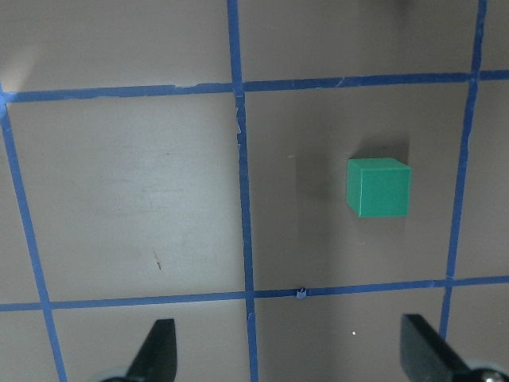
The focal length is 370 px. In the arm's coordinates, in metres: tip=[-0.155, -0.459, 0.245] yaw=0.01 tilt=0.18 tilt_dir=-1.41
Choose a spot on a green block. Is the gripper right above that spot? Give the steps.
Green block: pixel (377, 182)
Spot straight below the gripper: (261, 180)
Gap right in the image: about 0.112 m
Gap up in the image: about 0.007 m
Image right, in the arm's axes = (cos(yaw), sin(yaw)) = (cos(0.01), sin(0.01)) = (1.000, 0.010)
Image up, in the arm's axes = (-sin(yaw), cos(yaw)) = (-0.010, 1.000)
Move = gap right * image right + gap up * image up = 0.112 * (1.000, 0.010) + 0.007 * (-0.010, 1.000) = (0.112, 0.008) m
Target = tip + move = (-0.155, -0.459) + (0.112, 0.008) = (-0.043, -0.451) m
Distance to move = sqrt(0.112^2 + 0.008^2) = 0.112 m
Lined up (within 0.02 m)? 0.112 >= 0.02, so no
